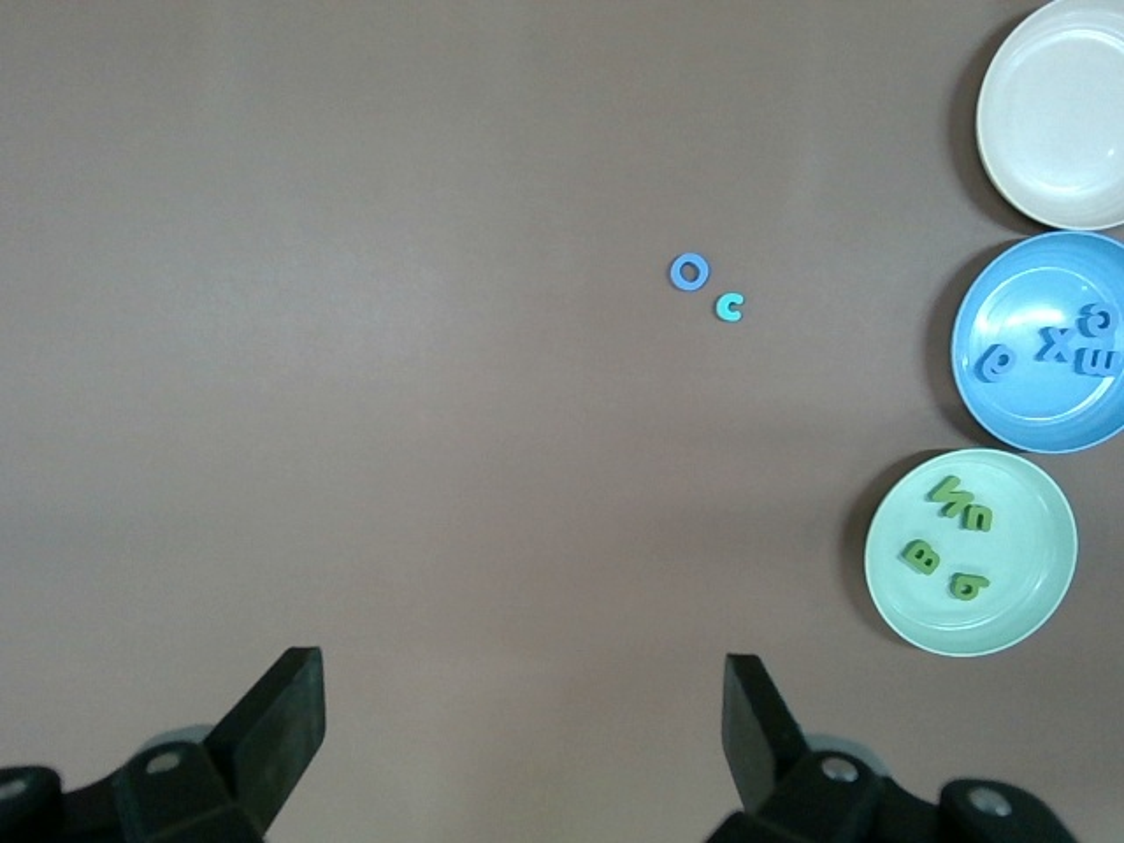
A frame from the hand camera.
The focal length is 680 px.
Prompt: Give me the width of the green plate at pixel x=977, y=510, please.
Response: 0.194 m

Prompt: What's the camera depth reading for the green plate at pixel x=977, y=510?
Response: 0.634 m

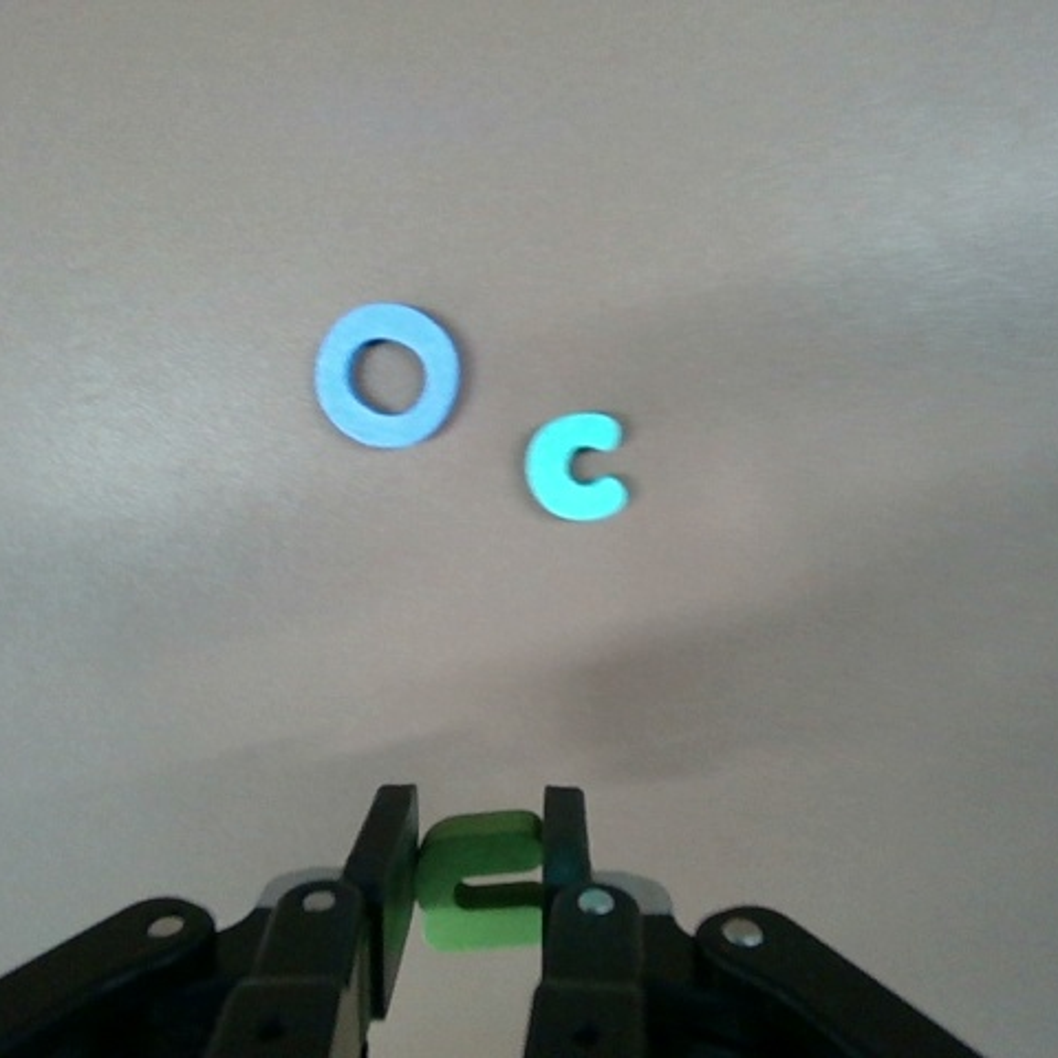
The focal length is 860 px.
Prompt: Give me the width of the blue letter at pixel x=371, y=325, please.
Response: 0.033 m

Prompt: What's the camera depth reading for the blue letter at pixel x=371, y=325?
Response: 0.194 m

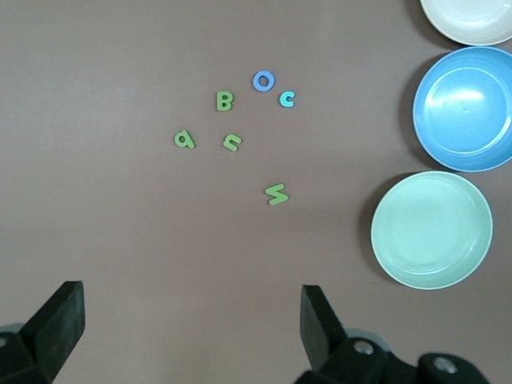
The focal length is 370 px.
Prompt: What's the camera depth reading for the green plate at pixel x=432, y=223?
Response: 0.617 m

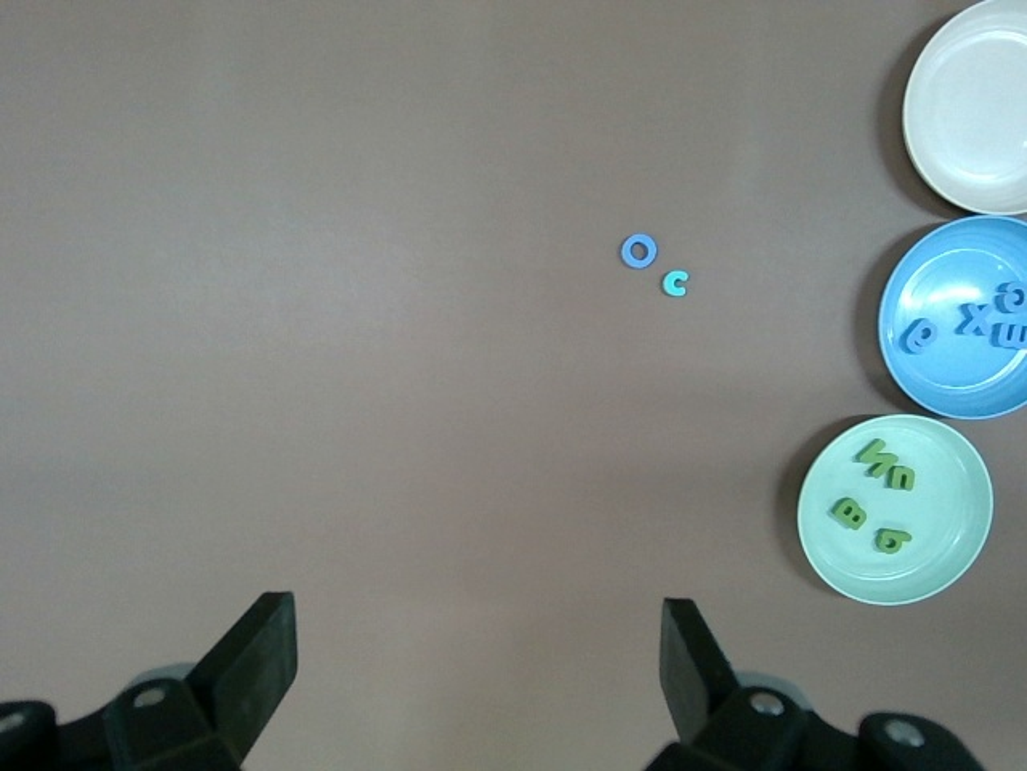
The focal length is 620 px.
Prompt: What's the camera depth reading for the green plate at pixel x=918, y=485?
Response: 0.638 m

